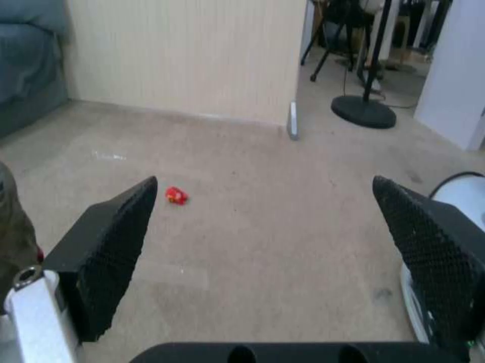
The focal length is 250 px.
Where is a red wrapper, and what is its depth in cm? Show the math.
Location: (176, 195)
Endpoints: (166, 191), (186, 201)
Apparent span = √((186 − 166)² + (201 − 191)²) = 22 px
Real span ≈ 7.0 cm
Distance = focal length × real span ÷ apparent span = 250 × 7.0 ÷ 22 = 79.5 cm
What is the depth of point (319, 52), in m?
2.974
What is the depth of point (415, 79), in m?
2.602
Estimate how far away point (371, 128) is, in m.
1.429
